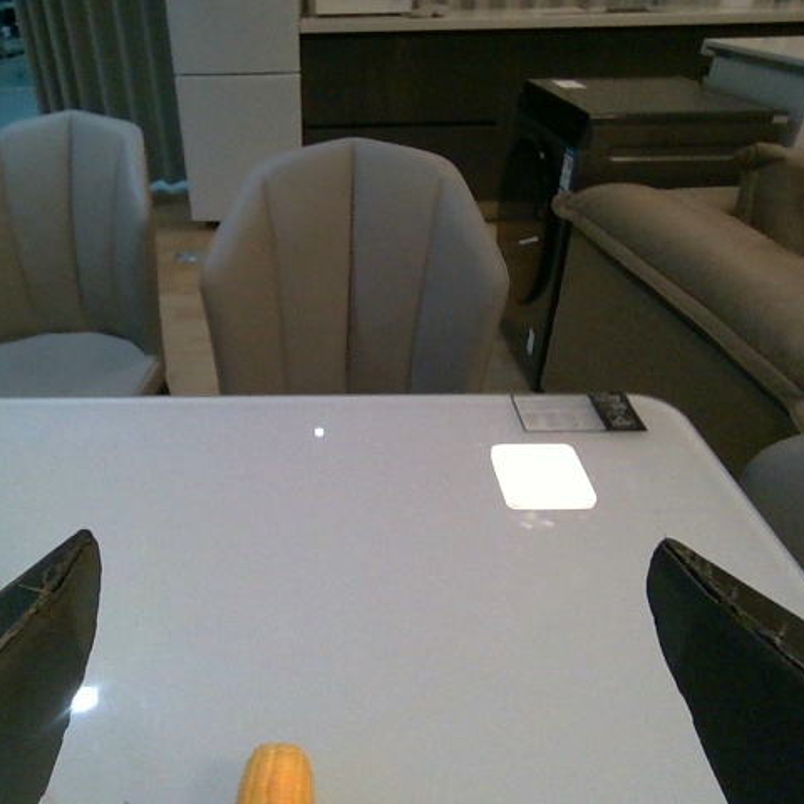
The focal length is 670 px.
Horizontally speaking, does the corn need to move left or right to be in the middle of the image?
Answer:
Right
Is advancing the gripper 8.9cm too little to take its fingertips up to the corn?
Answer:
Yes
